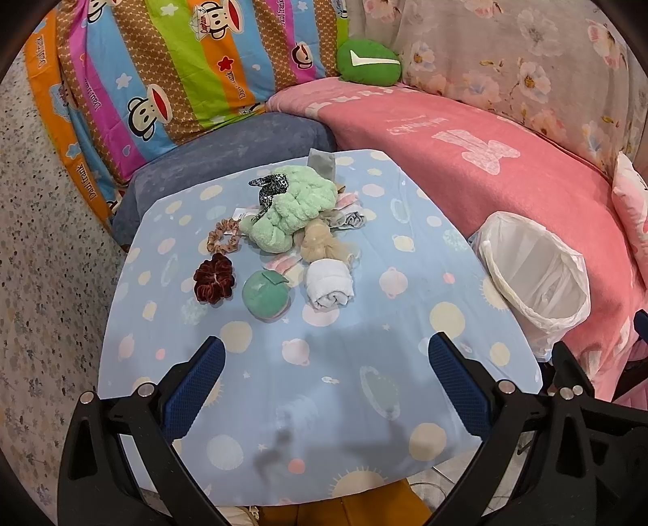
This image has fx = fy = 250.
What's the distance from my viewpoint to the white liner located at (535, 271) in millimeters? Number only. 413
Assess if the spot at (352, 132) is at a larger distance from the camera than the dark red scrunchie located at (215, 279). yes
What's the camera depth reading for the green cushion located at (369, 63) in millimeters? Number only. 992
